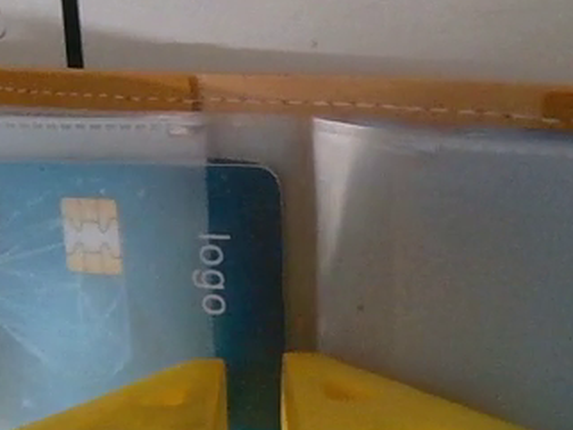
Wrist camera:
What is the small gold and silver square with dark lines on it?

It is the contact chip on a plastic card.

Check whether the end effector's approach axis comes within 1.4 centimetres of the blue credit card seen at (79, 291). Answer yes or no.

no

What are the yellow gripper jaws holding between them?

Nothing clearly gripped; they look open.

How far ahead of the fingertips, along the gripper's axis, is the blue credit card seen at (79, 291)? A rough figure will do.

roughly 1 centimetre

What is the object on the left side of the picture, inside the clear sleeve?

It is a blue chip card, like a bank card.

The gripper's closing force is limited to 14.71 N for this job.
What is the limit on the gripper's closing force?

The closing force is limited to 14.71 N.

